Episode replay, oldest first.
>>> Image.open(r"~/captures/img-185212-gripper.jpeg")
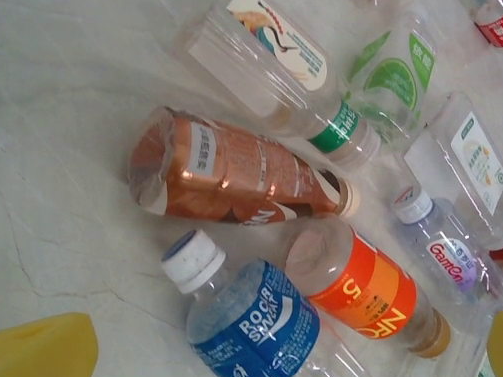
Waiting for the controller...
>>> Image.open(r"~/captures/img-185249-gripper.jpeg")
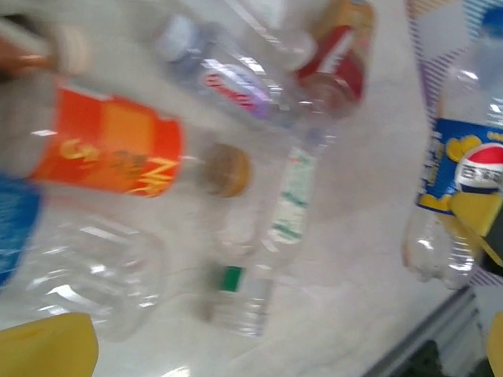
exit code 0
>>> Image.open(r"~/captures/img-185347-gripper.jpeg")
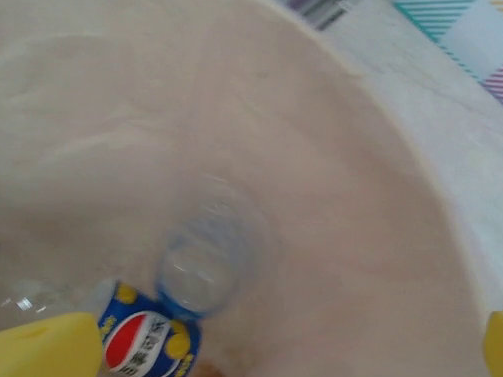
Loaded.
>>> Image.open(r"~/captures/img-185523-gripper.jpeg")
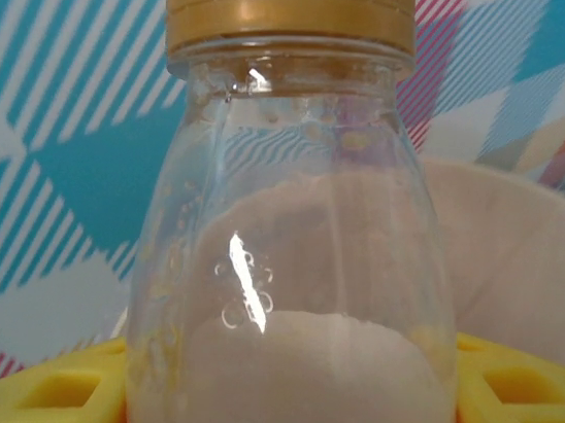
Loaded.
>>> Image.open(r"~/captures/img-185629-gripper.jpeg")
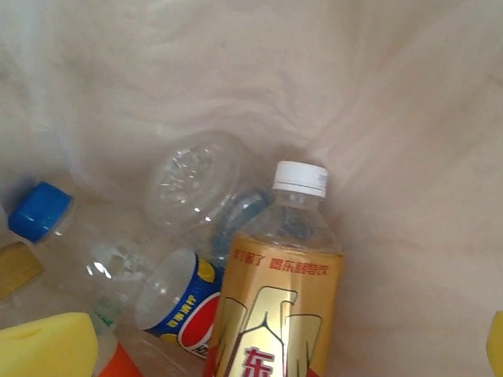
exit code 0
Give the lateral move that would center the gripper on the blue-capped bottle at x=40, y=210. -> My estimate is 12.9 cm left.
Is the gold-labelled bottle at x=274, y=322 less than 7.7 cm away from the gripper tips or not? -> no
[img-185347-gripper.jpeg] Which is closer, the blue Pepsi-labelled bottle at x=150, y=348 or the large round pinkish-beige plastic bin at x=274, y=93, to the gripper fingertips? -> The answer is the large round pinkish-beige plastic bin.
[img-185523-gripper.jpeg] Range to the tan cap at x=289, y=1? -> It's about 5.6 cm away.
